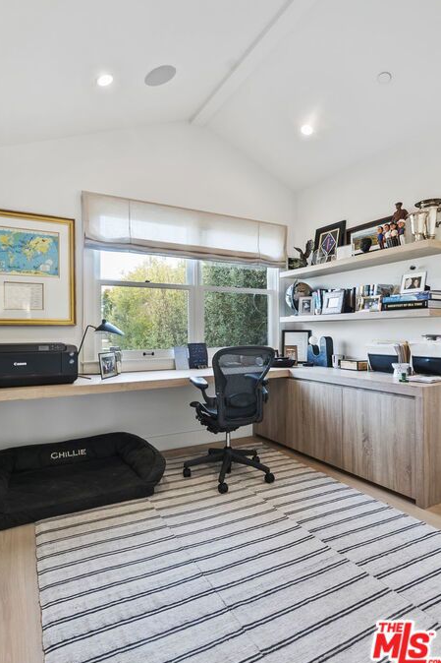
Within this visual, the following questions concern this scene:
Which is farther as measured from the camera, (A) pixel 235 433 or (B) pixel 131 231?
(A) pixel 235 433

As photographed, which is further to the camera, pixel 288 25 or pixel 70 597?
pixel 288 25

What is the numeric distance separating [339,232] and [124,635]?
10.9 ft

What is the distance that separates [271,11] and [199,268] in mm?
2006

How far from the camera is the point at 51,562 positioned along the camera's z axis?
1.92m

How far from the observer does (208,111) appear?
11.0 feet

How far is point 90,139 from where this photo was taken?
317 cm

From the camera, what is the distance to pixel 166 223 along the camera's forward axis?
3.47 meters

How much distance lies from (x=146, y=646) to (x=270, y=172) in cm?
389

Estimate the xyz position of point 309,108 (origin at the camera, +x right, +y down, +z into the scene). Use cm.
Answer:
(70, -175, 305)

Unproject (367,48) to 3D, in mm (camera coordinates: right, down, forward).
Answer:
(926, -1776, 2432)

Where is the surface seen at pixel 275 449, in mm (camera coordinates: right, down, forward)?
(505, 1076, 3629)

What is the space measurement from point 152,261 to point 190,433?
63.7 inches

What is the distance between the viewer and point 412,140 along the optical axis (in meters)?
3.01

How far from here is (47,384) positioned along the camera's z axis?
252 centimetres

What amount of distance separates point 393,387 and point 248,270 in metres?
1.93

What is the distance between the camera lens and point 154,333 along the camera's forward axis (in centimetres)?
352

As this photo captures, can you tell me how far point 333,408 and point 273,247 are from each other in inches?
70.9

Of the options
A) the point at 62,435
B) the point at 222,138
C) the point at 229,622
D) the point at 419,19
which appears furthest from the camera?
the point at 222,138

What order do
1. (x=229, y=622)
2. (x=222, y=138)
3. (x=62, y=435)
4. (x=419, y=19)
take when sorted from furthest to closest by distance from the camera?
(x=222, y=138)
(x=62, y=435)
(x=419, y=19)
(x=229, y=622)

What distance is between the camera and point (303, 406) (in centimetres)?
336

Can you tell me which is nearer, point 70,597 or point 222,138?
point 70,597

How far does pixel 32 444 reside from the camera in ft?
9.87
